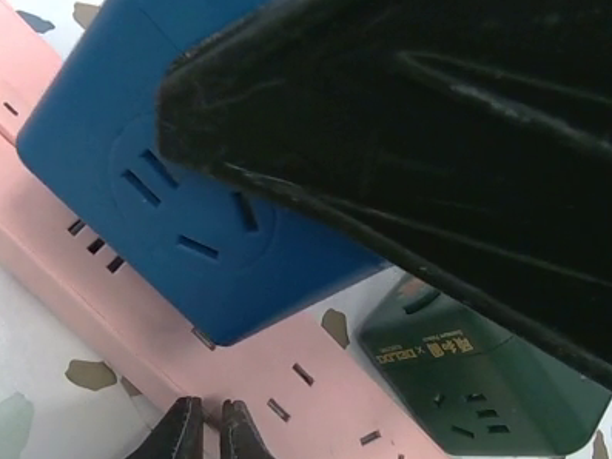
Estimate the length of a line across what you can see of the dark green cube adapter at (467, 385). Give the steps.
Physical size ≈ 7.3 cm
Opposite edges: (363, 325), (578, 450)
Size in the image = √((578 - 363)² + (450 - 325)²) = 249 px
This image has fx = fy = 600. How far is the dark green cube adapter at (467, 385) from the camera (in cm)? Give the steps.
Distance = focal length × physical size / size in the image = 600 × 7.3 / 249 = 17.6 cm
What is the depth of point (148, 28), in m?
0.084
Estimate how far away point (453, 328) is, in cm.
17.1
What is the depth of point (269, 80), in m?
0.073
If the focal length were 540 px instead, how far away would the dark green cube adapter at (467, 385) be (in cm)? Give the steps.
Distance = focal length × physical size / size in the image = 540 × 7.3 / 249 = 15.8 cm
